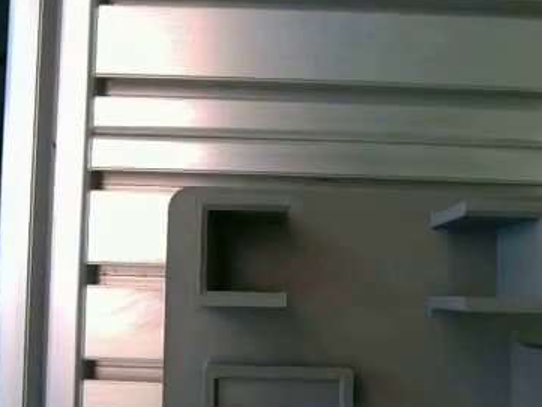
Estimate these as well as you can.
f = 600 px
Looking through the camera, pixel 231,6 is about 26.7 cm away.
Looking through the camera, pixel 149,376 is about 24.3 cm away.
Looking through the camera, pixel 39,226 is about 25.0 cm away.
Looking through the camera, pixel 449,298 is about 21.9 cm away.
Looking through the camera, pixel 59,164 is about 25.2 cm away.
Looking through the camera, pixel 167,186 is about 25.5 cm away.
